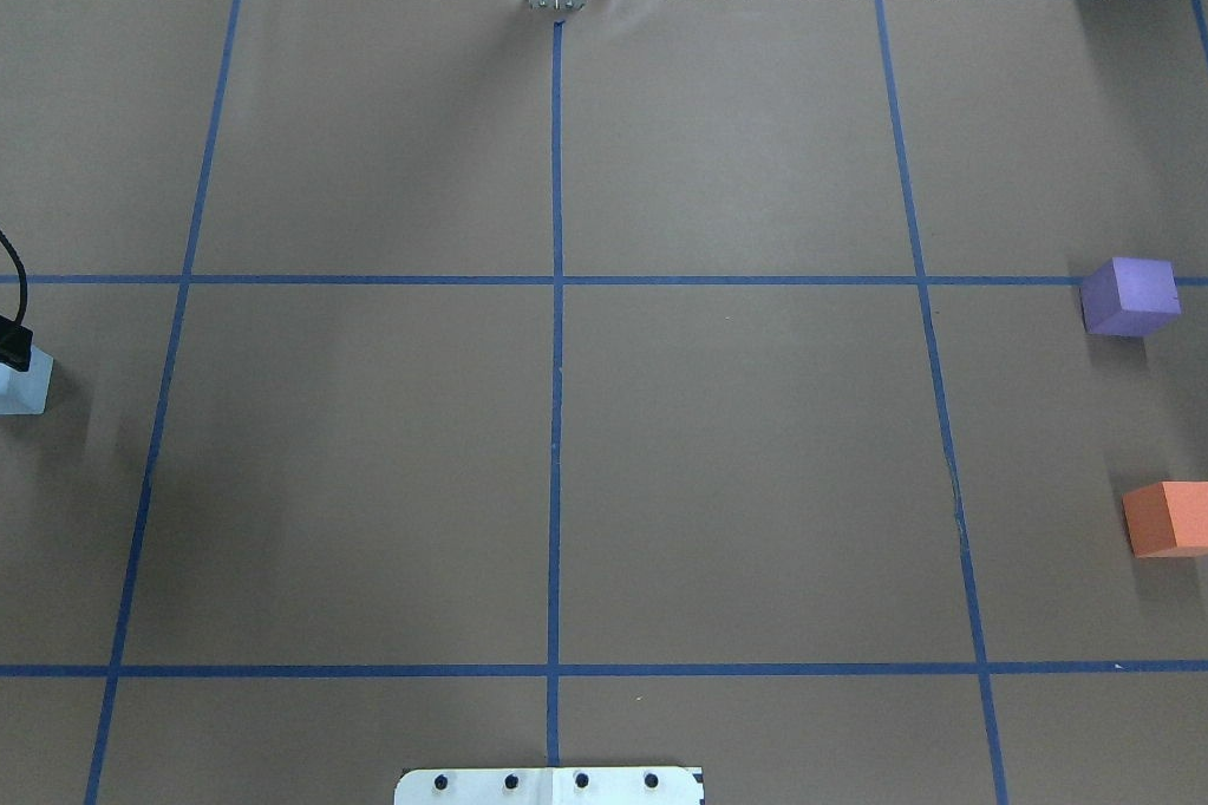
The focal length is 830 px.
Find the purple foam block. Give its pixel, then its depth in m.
(1136, 298), 0.832 m
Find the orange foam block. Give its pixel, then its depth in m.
(1166, 521), 0.767 m
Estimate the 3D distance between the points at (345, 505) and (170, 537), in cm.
16.7
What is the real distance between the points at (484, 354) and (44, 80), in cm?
64.1
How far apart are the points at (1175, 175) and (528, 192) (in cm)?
75.0
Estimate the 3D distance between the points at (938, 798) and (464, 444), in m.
0.537
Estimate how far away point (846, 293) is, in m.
0.898
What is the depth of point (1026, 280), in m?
0.904
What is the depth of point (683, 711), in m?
0.749
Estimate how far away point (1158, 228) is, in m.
0.932
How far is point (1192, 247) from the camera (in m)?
0.930
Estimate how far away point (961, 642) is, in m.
0.768
